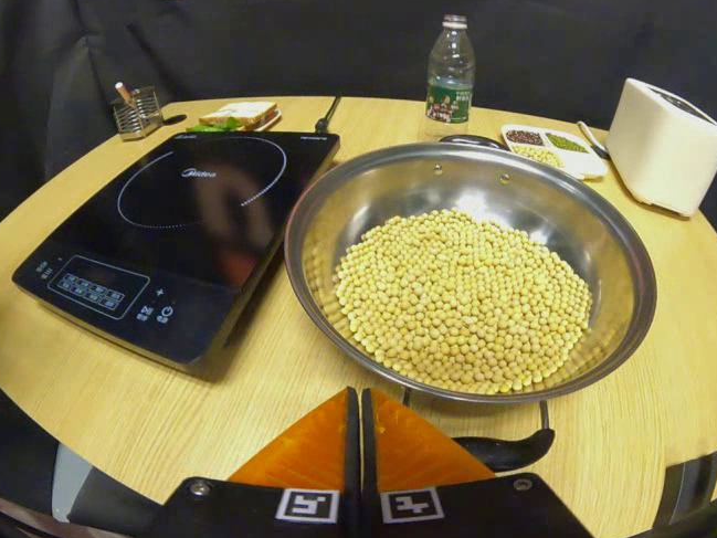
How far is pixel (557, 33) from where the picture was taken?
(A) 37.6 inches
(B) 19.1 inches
B

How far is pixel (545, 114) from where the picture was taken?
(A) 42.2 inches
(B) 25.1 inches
B

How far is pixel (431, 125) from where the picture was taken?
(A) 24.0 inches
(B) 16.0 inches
B

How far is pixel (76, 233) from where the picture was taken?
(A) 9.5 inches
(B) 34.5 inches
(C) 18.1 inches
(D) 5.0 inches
A

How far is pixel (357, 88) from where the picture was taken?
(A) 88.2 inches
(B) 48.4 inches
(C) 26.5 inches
C

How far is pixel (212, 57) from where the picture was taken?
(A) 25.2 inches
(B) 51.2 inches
A

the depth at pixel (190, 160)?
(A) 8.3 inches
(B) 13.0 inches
B

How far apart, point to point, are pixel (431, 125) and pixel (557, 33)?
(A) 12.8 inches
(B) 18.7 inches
B

